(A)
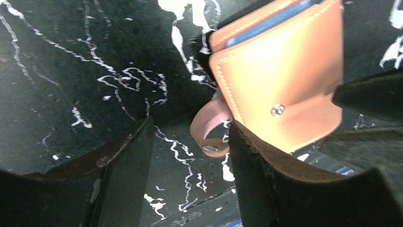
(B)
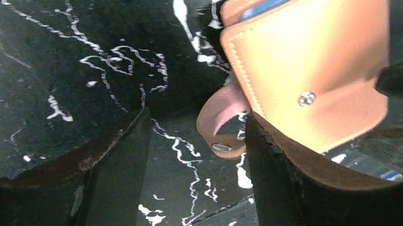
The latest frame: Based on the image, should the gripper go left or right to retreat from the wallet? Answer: left
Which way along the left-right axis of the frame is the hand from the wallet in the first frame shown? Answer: left
